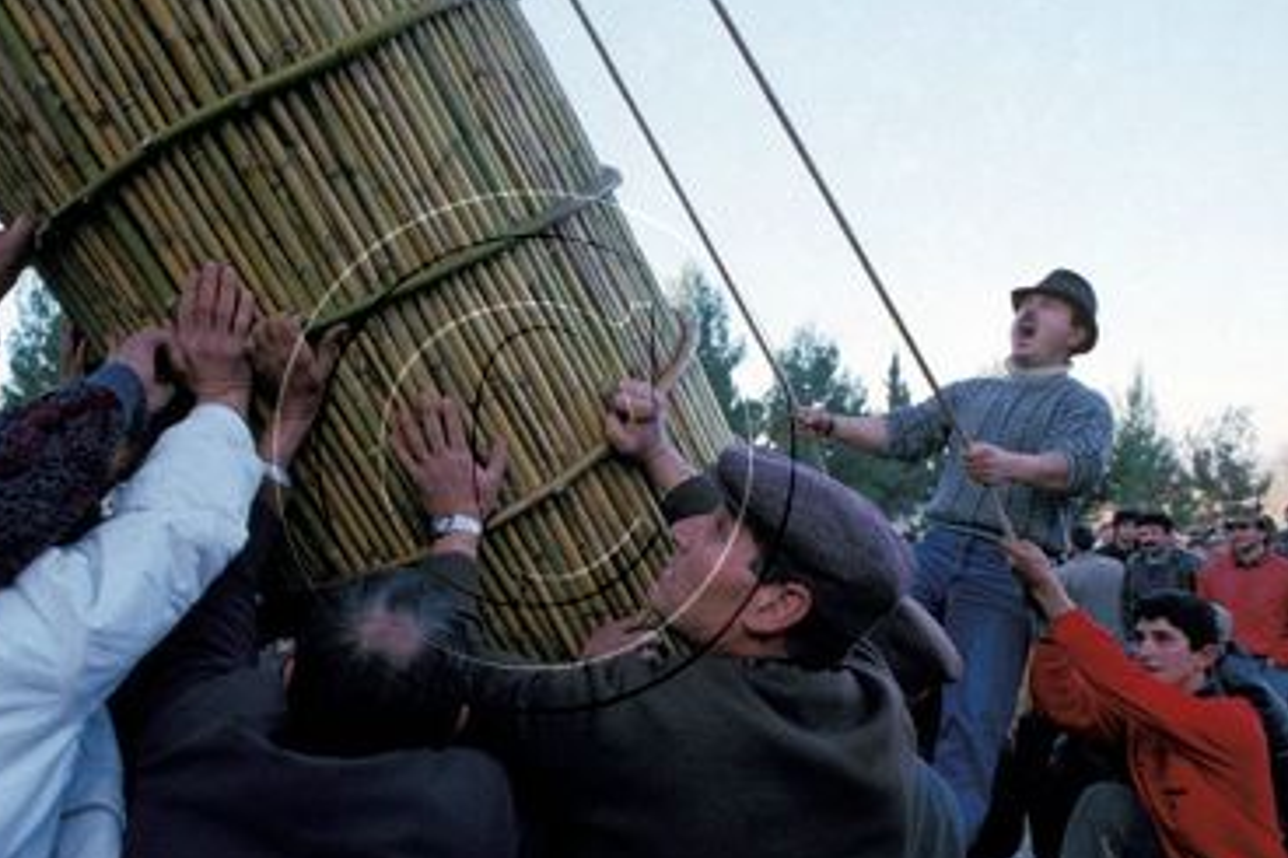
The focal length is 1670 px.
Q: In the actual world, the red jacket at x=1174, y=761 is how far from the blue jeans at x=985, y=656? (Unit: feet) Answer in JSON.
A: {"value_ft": 2.8}
